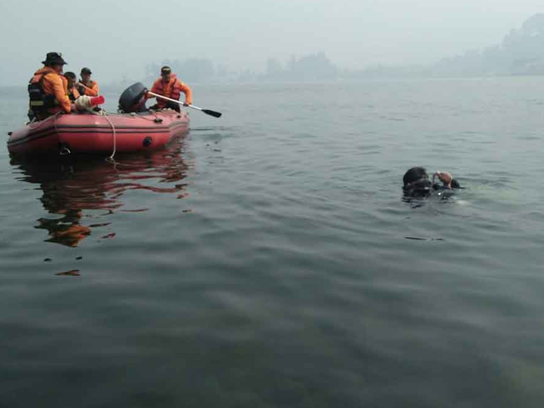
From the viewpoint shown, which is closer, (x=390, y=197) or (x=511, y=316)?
(x=511, y=316)

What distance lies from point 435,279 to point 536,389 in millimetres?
1620

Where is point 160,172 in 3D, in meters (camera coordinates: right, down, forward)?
(-2.39, -0.68, 9.72)

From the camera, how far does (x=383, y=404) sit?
2.68m

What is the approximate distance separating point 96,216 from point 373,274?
4.12m

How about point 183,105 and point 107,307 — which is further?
point 183,105

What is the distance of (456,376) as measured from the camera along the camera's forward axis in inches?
115

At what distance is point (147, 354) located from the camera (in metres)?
3.25

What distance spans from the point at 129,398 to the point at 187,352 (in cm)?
54

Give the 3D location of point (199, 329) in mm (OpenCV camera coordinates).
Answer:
(-568, 983, 3548)

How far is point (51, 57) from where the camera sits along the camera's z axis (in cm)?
981

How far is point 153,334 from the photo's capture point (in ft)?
11.5

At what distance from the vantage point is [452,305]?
385 cm

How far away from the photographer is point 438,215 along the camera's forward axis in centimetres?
634

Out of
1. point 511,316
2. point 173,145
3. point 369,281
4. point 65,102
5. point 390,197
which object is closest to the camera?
point 511,316

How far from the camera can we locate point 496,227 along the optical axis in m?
5.81

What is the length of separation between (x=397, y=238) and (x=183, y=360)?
128 inches

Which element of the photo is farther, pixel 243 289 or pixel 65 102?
pixel 65 102

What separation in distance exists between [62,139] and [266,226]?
20.6ft

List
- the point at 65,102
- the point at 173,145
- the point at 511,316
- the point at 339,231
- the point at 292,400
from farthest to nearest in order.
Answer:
1. the point at 173,145
2. the point at 65,102
3. the point at 339,231
4. the point at 511,316
5. the point at 292,400

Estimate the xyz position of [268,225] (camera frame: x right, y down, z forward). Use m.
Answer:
(-0.04, 0.29, 6.08)

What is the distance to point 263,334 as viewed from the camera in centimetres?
344

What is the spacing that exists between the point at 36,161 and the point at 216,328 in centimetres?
962
